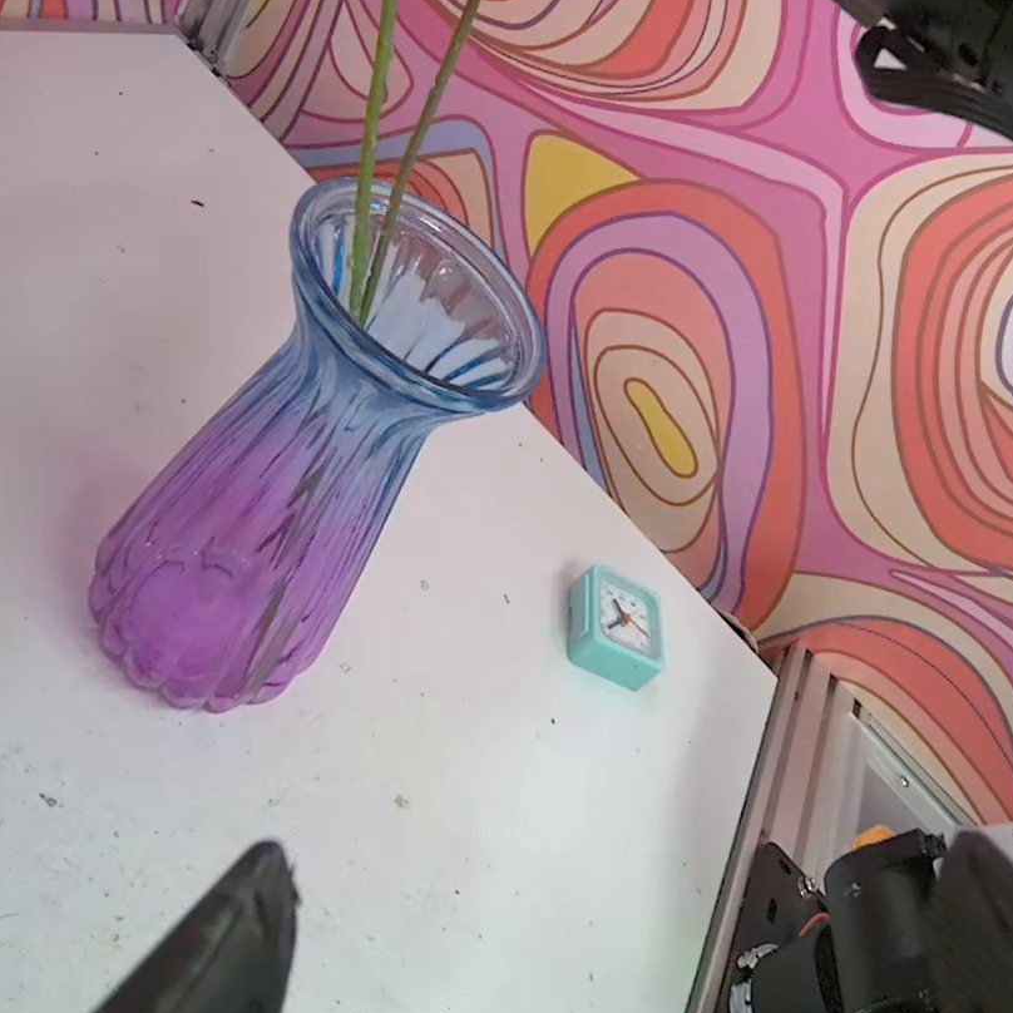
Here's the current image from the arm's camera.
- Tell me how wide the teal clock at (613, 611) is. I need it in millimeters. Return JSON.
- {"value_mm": 70}
